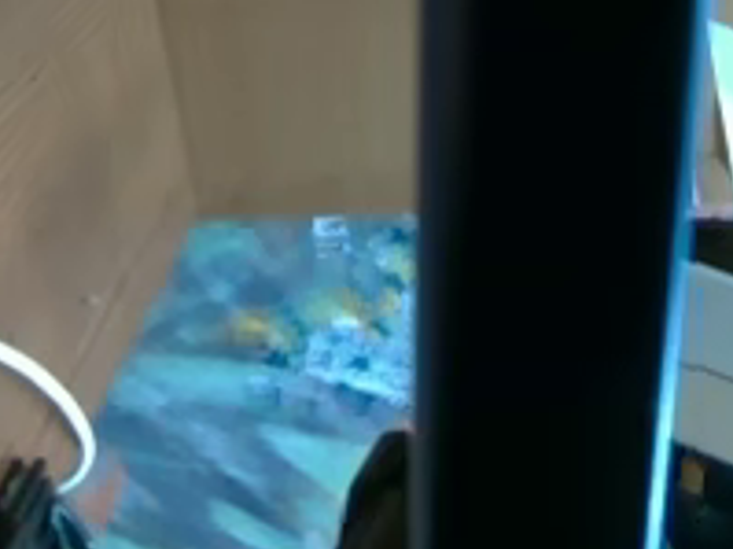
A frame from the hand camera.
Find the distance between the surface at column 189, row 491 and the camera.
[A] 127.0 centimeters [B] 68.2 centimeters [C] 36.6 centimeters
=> [A]
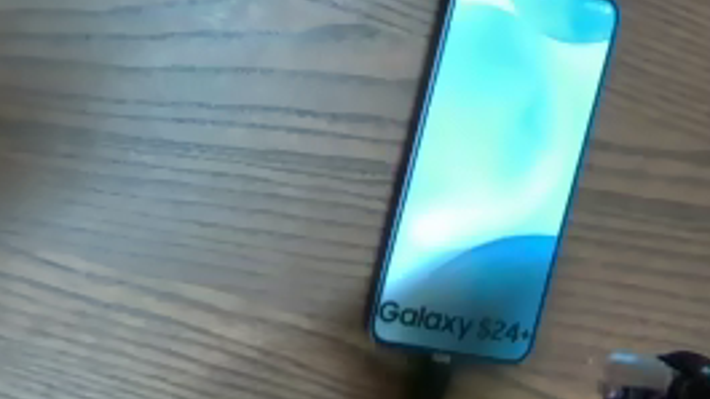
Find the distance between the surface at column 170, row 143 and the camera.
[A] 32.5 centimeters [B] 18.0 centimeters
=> [A]
